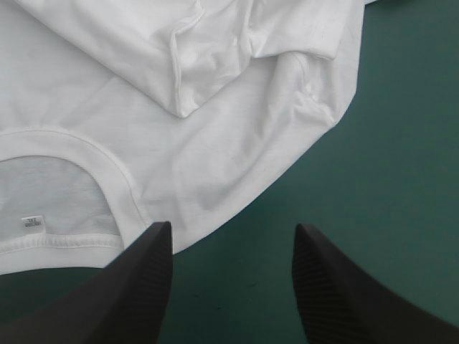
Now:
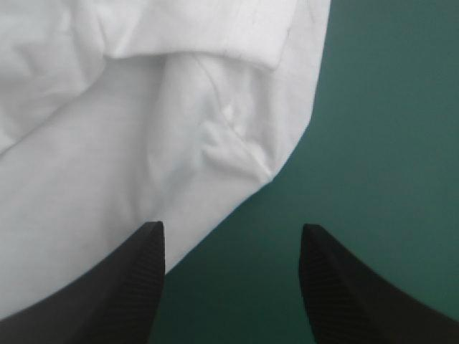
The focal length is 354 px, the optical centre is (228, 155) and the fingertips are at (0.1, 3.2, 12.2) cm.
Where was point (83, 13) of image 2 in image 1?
[243, 37]
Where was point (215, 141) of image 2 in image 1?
[301, 103]
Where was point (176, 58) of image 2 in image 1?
[284, 55]
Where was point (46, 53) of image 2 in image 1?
[225, 56]
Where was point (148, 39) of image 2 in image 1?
[271, 47]
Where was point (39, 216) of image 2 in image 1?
[209, 143]
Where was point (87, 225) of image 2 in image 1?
[234, 148]
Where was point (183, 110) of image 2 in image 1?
[286, 83]
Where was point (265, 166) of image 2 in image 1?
[330, 116]
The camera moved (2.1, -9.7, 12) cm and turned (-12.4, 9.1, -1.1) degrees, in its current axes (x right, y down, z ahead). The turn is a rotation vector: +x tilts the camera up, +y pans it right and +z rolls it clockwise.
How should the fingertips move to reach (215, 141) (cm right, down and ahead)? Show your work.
Same point in image 1: (301, 103)
Lens distortion: small
With the camera's turn undone = (301, 103) rotated by (12.4, -9.1, 1.1) degrees = (248, 24)
Shift in y = 24 − 141 = -117 px
Pixels from centre = 24 − 155 = -131 px
Depth = (focal length × move down − pixels from centre × move ahead) / shift = (354 × (-9.7) − (-131) × 12) / (-117) = (-3433.8 − (-1572)) / (-117) = -1861.8 / (-117) = 15.9 cm
Right of the camera = (x − centre x) × depth / focal length = (215 − 228) × 15.9 / 354 = -0.6 cm
Down from the camera = (y − centre y) × depth / focal length = (141 − 155) × 15.9 / 354 = -0.6 cm
Offset = (right, down, depth) − fingertips = (-0.6, -0.6, 15.9) − (0.1, 3.2, 12.2) = (-0.7, -3.8, 3.7) cm
Would the fingertips close on that exact spot? no
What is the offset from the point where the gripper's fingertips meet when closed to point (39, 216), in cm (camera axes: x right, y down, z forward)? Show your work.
Same point in image 1: (209, 143)
Lens distortion: small
With the camera's turn undone = (209, 143) rotated by (12.4, -9.1, 1.1) degrees = (151, 62)
Shift in y = 62 − 216 = -154 px
Pixels from centre = 62 − 155 = -93 px
Depth = (focal length × move down − pixels from centre × move ahead) / shift = (354 × (-9.7) − (-93) × 12) / (-154) = (-3433.8 − (-1116)) / (-154) = -2317.8 / (-154) = 15.1 cm
Right of the camera = (x − centre x) × depth / focal length = (39 − 228) × 15.1 / 354 = -8.1 cm
Down from the camera = (y − centre y) × depth / focal length = (216 − 155) × 15.1 / 354 = 2.6 cm
Offset = (right, down, depth) − fingertips = (-8.1, 2.6, 15.1) − (0.1, 3.2, 12.2) = (-8.2, -0.6, 2.9) cm
Would the fingertips close on that exact spot? no
